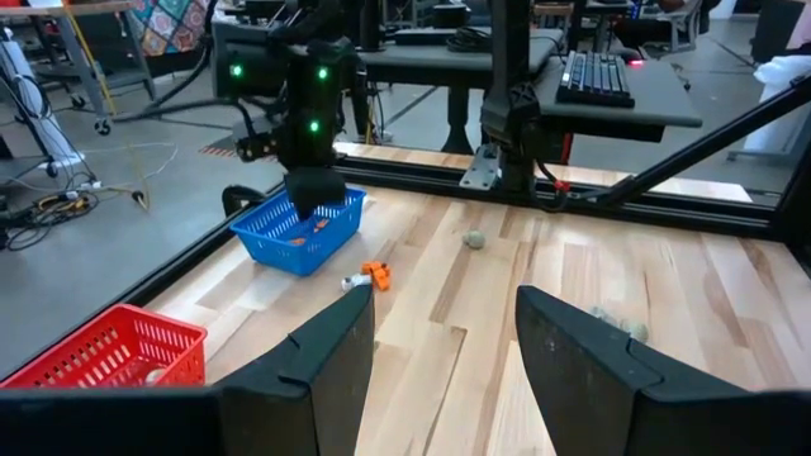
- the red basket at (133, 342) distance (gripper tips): 16.1 in
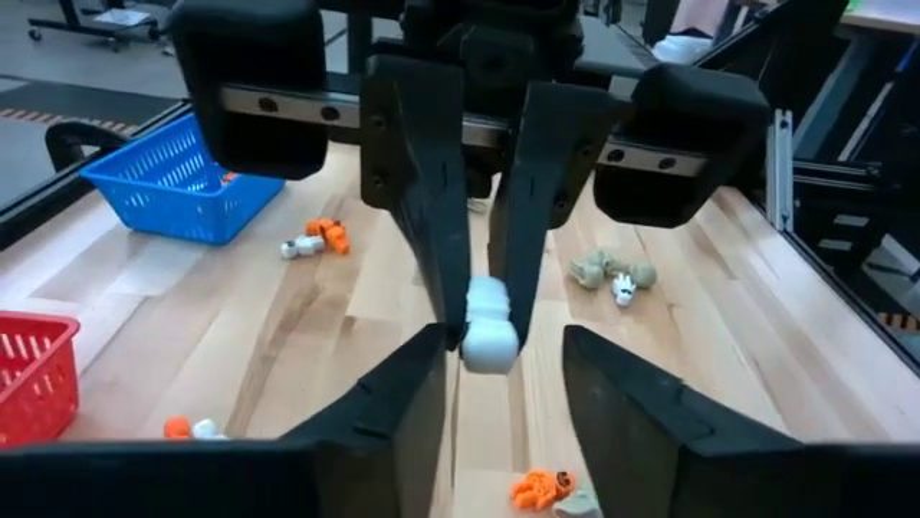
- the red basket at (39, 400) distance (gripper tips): 9.9 in
